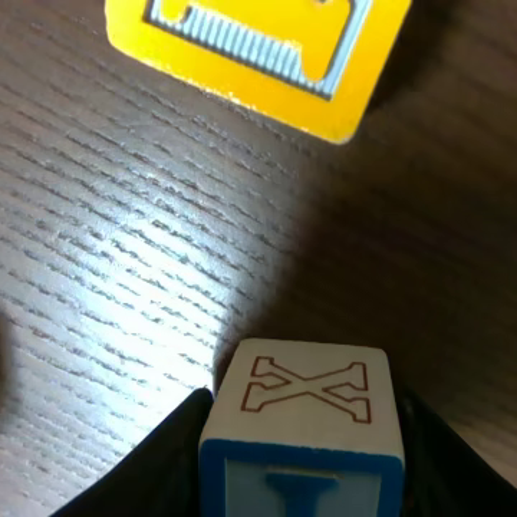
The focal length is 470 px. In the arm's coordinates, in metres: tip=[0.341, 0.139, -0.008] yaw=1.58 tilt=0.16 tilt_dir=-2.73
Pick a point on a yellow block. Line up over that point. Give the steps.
Yellow block: pixel (287, 56)
Going straight down, the gripper lands at: (295, 412)
Error right in the image ≈ 0.002 m
Error up in the image ≈ 0.067 m
Image right, in the arm's axes = (cos(yaw), sin(yaw)) = (cos(1.58), sin(1.58)) = (-0.009, 1.000)
Image up, in the arm's axes = (-sin(yaw), cos(yaw)) = (-1.000, -0.009)
Move = error right * image right + error up * image up = 0.002 * (-0.009, 1.000) + 0.067 * (-1.000, -0.009) = (-0.067, 0.001) m
Target = tip + move = (0.341, 0.139) + (-0.067, 0.001) = (0.274, 0.140) m
Length of the move = sqrt((-0.067)^2 + 0.001^2) = 0.067 m
Already lined up (within 0.02 m)? 0.067 >= 0.02, so no
